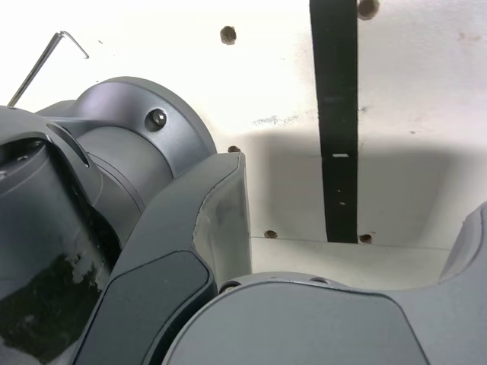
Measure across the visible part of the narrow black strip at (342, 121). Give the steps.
Real size ≈ 2.0 cm
Edge pixels: (318, 121), (357, 121)
Apparent size = 357 - 318 = 39 px
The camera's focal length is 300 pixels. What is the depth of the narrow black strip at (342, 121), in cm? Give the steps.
Depth = focal length × real size / apparent size = 300 × 2.0 / 39 = 15.4 cm
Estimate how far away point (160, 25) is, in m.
0.154
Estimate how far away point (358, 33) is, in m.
0.132
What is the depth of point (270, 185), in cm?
19.2
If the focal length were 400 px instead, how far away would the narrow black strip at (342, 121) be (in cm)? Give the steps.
Depth = focal length × real size / apparent size = 400 × 2.0 / 39 = 20.5 cm
